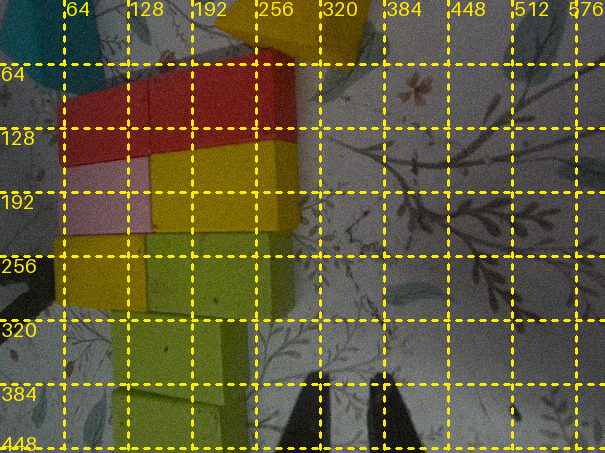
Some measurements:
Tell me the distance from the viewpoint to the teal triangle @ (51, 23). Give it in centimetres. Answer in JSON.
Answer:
{"estimate_cm": 17}
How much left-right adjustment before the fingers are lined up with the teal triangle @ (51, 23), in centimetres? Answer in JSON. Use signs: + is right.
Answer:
{"right_cm": -13}
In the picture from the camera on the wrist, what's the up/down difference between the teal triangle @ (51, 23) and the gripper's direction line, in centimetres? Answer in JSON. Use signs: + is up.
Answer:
{"up_cm": 7}
